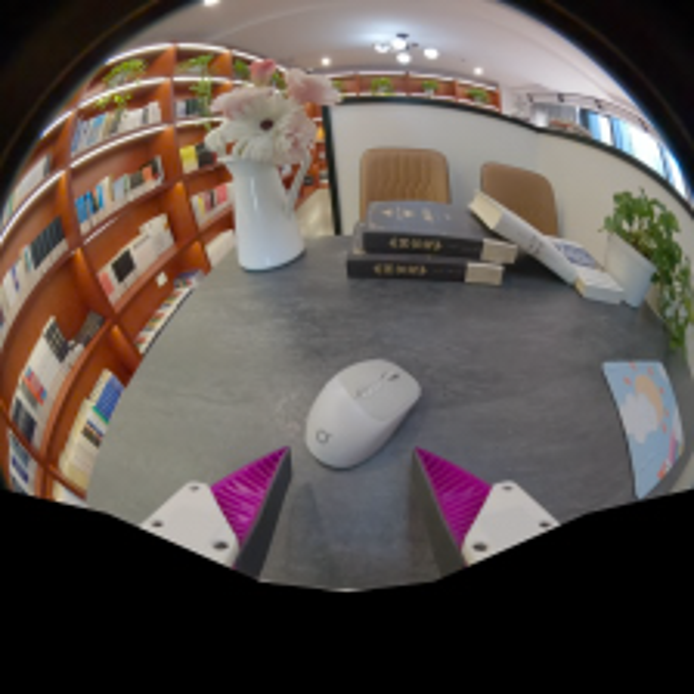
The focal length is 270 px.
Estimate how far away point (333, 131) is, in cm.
101.5
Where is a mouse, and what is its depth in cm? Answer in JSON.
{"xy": [364, 407], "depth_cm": 19.4}
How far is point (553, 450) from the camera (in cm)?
17.7
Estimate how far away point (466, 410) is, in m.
0.22
